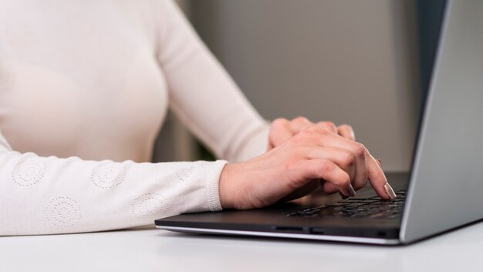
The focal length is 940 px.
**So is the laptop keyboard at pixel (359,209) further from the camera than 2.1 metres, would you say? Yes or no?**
No.

